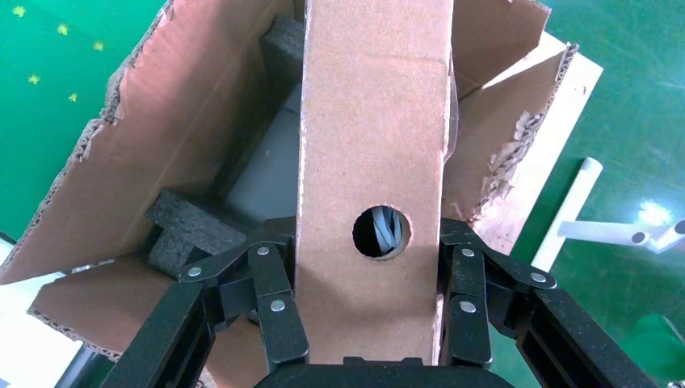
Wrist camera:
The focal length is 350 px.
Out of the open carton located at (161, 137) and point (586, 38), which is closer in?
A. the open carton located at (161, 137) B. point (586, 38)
A. the open carton located at (161, 137)
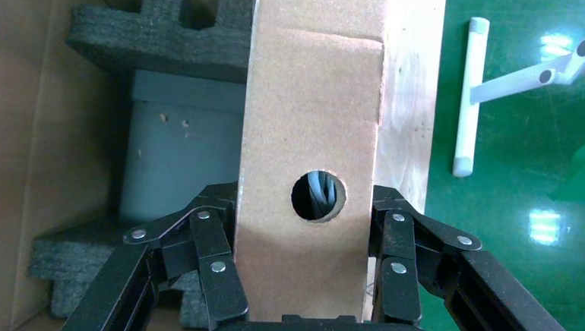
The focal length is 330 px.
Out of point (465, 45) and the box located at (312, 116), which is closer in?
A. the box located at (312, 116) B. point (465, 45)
A. the box located at (312, 116)
